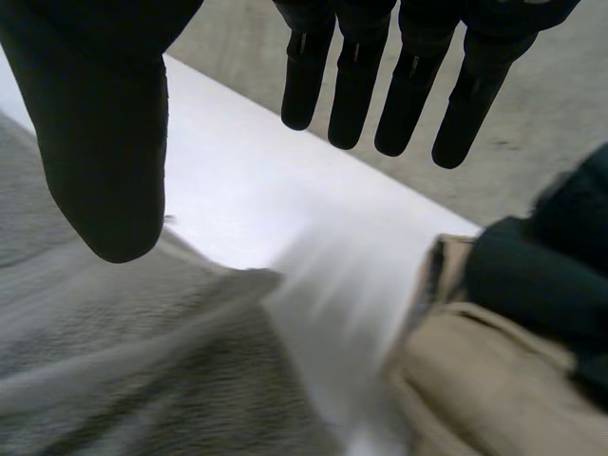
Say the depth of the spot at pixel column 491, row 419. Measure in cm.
12.7
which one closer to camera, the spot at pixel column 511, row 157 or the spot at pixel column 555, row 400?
spot at pixel column 555, row 400
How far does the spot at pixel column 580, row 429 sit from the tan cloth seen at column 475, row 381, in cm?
3.6
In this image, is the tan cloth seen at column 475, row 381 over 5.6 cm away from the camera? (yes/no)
Yes.
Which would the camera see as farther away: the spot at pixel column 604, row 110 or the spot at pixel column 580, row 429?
spot at pixel column 604, row 110
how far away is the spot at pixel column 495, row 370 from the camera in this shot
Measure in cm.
13.4
